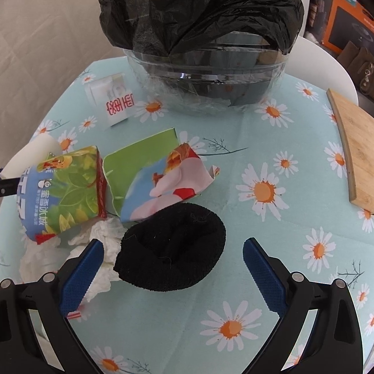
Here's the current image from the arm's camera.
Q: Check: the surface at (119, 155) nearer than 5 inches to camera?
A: no
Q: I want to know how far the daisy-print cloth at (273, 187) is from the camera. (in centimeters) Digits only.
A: 18.9
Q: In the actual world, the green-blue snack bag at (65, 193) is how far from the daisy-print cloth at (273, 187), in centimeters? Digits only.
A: 21.8
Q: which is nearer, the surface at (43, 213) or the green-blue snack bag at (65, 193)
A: surface at (43, 213)
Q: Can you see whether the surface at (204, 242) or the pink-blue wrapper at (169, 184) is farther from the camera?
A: pink-blue wrapper at (169, 184)
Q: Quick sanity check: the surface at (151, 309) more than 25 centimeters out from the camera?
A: no
